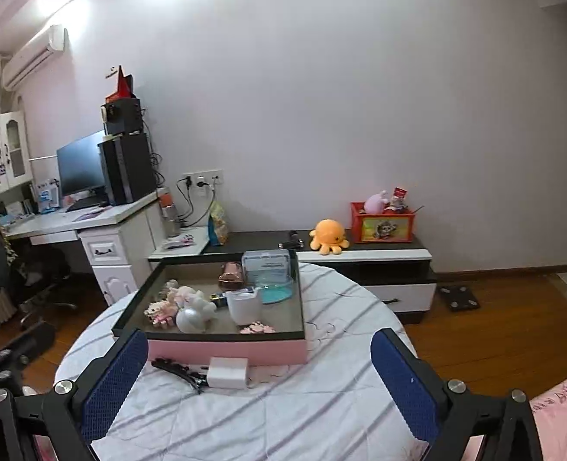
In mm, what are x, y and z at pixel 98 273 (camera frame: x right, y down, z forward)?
(-997, 215, 1177)

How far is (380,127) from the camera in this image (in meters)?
1.353

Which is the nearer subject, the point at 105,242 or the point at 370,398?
the point at 370,398

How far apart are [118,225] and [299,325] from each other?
1.076 meters

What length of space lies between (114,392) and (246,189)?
1.502m

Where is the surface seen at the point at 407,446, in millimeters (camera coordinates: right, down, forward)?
(141, 221, 191)

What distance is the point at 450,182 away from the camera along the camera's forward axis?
141.3 centimetres

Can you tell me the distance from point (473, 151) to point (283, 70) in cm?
124.3

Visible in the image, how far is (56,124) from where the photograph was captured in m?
1.400

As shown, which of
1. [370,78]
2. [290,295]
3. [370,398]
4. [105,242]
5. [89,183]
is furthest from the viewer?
[89,183]

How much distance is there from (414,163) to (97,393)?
1647 mm

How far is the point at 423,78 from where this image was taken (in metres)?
1.217

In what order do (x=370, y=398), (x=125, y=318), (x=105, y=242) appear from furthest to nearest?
(x=105, y=242), (x=125, y=318), (x=370, y=398)

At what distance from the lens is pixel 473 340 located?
1.090 meters

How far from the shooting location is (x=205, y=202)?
1564 millimetres

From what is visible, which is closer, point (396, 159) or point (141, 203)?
point (141, 203)

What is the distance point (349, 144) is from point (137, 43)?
4.845ft

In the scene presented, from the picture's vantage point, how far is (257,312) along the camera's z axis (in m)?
0.390

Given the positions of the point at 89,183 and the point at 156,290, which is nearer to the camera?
the point at 156,290

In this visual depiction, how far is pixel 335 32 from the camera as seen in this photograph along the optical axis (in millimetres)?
1175

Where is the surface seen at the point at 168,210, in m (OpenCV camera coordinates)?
(-0.674, -0.129, 1.477)

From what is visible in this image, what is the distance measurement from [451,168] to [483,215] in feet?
1.419

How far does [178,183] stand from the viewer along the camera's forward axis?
1534 millimetres
